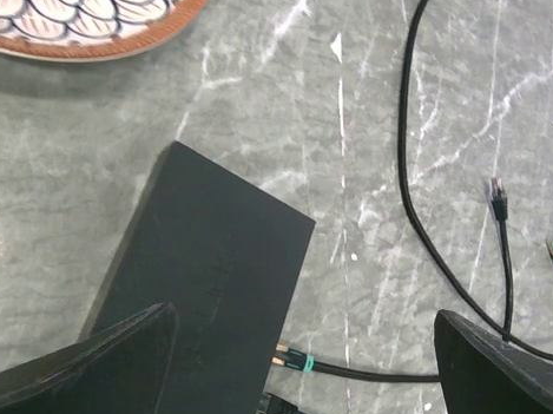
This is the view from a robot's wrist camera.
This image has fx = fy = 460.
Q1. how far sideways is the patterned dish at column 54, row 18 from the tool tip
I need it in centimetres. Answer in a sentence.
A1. The lateral shift required before the jaws line up with the patterned dish at column 54, row 18 is 12.8 centimetres left.

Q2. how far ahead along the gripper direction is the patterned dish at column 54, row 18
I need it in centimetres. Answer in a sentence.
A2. Looking down the gripper's axis, the fingertips are behind the patterned dish at column 54, row 18 by 15.4 centimetres.

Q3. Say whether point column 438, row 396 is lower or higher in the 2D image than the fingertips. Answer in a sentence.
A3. In the 2D image, point column 438, row 396 appears lower than the fingertips.

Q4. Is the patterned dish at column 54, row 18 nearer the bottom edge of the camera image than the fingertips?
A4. No.

